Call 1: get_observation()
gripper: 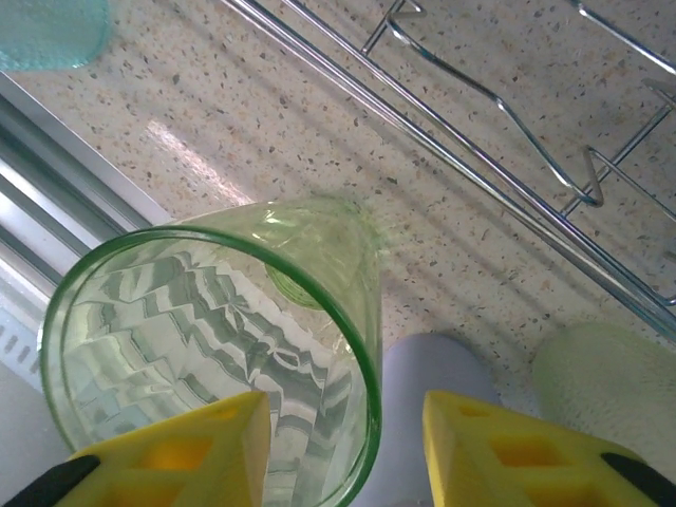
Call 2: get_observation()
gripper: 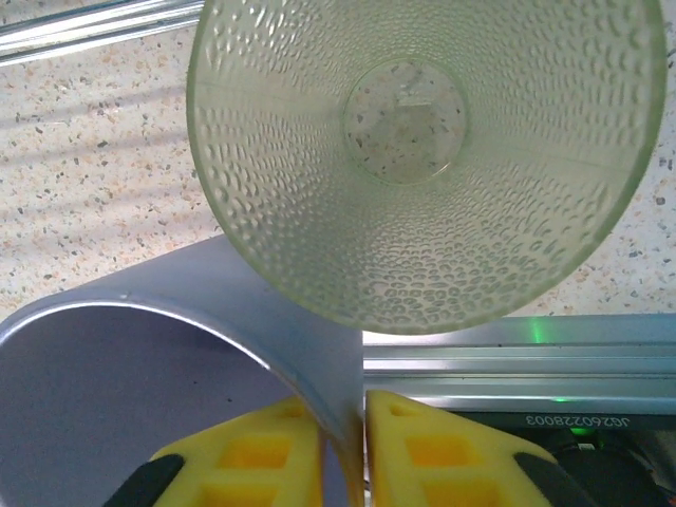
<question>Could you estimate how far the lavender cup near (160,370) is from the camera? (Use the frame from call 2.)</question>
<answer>around 13.5 centimetres</answer>
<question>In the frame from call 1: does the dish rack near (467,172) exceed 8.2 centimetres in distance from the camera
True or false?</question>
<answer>true</answer>
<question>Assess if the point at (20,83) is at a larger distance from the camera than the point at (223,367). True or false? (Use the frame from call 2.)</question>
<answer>true</answer>
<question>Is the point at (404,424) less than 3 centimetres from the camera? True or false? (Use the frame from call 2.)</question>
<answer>false</answer>
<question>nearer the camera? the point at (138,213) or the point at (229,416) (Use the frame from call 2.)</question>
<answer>the point at (229,416)</answer>
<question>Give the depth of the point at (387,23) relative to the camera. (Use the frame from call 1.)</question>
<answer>around 19.1 centimetres</answer>
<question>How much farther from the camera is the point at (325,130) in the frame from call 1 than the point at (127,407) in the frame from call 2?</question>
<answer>8.4 centimetres</answer>
